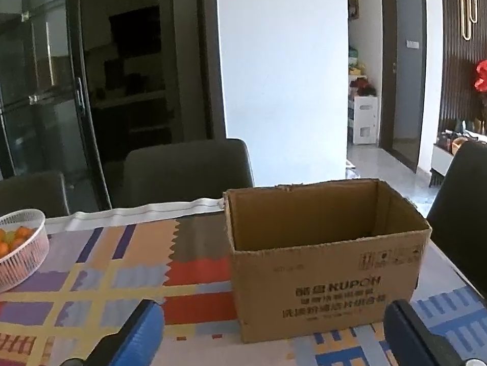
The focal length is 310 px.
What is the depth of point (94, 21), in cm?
133.7
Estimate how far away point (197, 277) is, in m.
0.501
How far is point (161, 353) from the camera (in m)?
0.363
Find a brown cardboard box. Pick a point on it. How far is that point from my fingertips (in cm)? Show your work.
Where the fingertips would meet: at (272, 300), depth ≈ 13.1 cm
Brown cardboard box: at (321, 257), depth ≈ 31.7 cm
Ahead = object depth - fingertip depth = 31.7 - 13.1 = 18.6 cm
Right of the fingertips ≈ 4.9 cm
Down from the fingertips ≈ 0.5 cm
Straight-line distance = √(ahead² + right² + down²) = √(18.6² + 4.9² + 0.5²) = 19.2 cm
